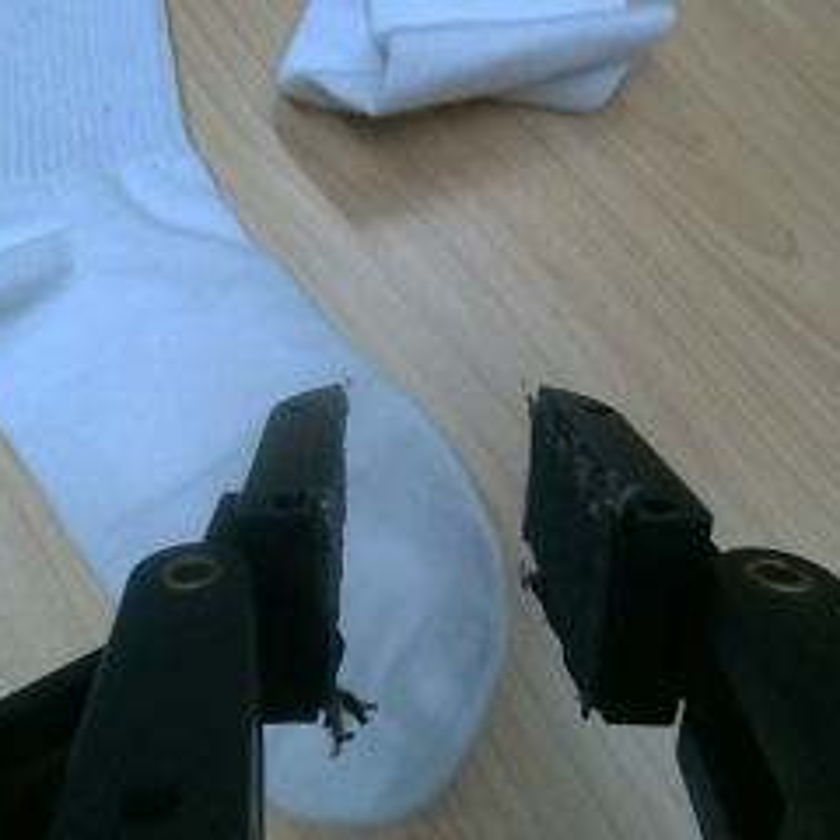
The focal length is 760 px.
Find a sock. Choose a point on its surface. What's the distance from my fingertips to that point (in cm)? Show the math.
Where the fingertips would meet: at (423, 463), depth: about 11.2 cm
Sock: at (131, 334), depth: about 19.0 cm
Ahead = object depth - fingertip depth = 19.0 - 11.2 = 7.8 cm
Right of the fingertips: about -6.7 cm
Down from the fingertips: about -2.8 cm
Distance = sqrt(ahead^2 + right^2 + down^2) = sqrt(7.8^2 + (-6.7)^2 + (-2.8)^2) = 10.7 cm
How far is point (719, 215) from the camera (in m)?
0.219
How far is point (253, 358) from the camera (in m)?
0.191
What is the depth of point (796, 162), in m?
0.227
